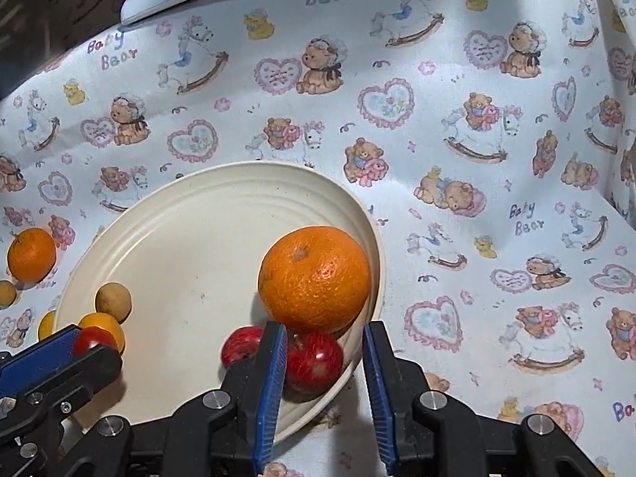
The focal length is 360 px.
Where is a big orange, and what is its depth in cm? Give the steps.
Pixel: (313, 284)
Edges: (258, 279), (370, 279)
Apparent size = 370 - 258 = 112 px
Real size ≈ 4.8 cm
Distance from the camera = focal length * real size / apparent size = 360 * 4.8 / 112 = 15.4 cm
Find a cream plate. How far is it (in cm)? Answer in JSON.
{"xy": [189, 249], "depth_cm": 21.6}
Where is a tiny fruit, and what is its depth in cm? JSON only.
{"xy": [112, 299], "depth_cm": 17.9}
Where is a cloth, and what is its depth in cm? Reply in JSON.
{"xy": [527, 299], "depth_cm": 18.0}
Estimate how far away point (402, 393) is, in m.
0.08
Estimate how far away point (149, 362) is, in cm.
16.7
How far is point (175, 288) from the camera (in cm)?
19.8
